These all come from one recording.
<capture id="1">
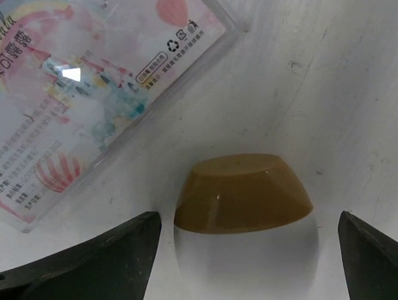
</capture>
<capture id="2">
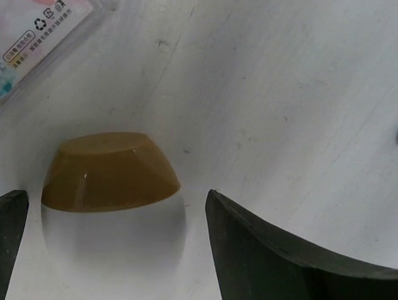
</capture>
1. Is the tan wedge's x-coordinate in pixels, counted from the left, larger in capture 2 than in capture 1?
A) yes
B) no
B
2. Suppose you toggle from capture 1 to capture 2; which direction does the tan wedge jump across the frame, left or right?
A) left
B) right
A
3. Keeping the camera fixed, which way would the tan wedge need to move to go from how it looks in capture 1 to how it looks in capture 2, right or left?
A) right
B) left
B
